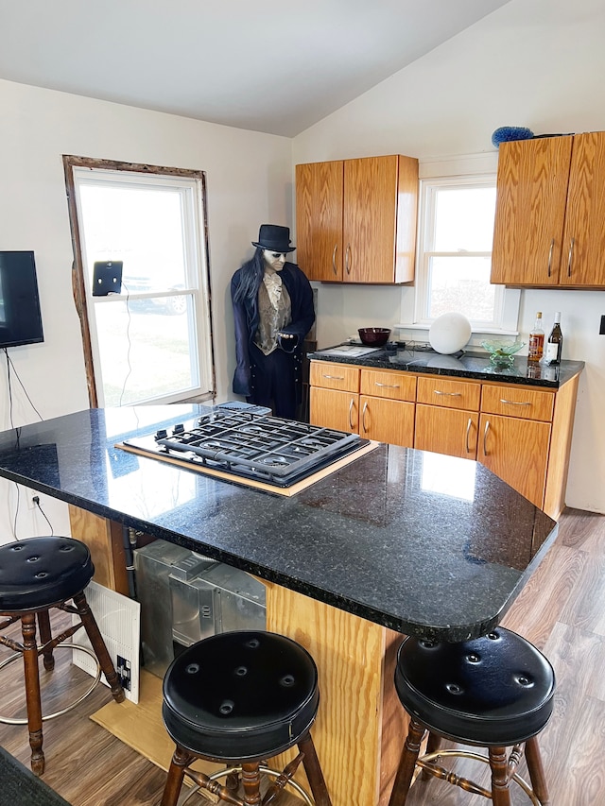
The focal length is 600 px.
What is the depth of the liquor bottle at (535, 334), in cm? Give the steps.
Edges: (539, 311), (534, 362)
Physical size ≈ 29.2 cm
Size in the image = √((539 - 534)² + (362 - 311)²) = 51 px
Distance = focal length × physical size / size in the image = 600 × 29.2 / 51 = 343.5 cm
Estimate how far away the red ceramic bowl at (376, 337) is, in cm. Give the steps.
Edges: (357, 332), (391, 332)
Physical size ≈ 22.3 cm
Size in the image = 391 - 357 = 34 px
Distance = focal length × physical size / size in the image = 600 × 22.3 / 34 = 393.5 cm
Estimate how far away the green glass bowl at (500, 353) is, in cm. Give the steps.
Edges: (481, 344), (525, 344)
Physical size ≈ 24.9 cm
Size in the image = 525 - 481 = 44 px
Distance = focal length × physical size / size in the image = 600 × 24.9 / 44 = 339.5 cm
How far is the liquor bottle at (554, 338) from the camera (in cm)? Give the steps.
Edges: (558, 312), (551, 365)
Physical size ≈ 29.9 cm
Size in the image = √((558 - 551)² + (365 - 312)²) = 53 px
Distance = focal length × physical size / size in the image = 600 × 29.9 / 53 = 338.5 cm
